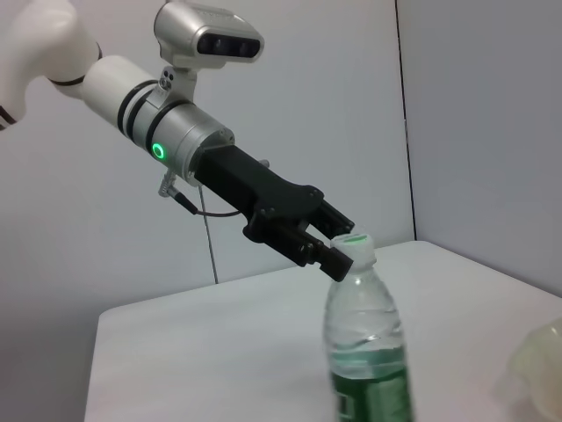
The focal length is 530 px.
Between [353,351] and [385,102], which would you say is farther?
[385,102]

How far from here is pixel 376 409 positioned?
0.389 m

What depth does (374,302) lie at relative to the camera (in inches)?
15.93

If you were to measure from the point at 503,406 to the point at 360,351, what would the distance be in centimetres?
20.3

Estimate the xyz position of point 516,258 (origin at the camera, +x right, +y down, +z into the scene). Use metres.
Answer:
(0.340, 0.069, 0.792)

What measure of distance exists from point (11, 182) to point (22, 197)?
27 mm

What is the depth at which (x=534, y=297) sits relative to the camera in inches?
28.50

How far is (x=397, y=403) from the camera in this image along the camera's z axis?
1.288 ft

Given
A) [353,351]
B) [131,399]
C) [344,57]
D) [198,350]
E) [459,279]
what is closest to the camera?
[353,351]

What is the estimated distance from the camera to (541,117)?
692 mm

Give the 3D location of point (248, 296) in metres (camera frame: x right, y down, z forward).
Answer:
(-0.063, 0.138, 0.868)

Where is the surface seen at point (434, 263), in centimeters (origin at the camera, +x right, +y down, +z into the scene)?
(25.0, 8.6, 90.3)

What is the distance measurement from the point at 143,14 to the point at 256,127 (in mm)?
249

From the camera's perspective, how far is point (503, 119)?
757 millimetres

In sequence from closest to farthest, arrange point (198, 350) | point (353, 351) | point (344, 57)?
point (353, 351) < point (198, 350) < point (344, 57)

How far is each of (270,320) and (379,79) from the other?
1.589 ft

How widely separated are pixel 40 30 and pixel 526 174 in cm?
61.7

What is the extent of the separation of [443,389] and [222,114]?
22.15 inches

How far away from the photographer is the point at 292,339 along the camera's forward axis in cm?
69.7

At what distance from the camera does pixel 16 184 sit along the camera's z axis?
829mm

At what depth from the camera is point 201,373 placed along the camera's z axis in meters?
0.644
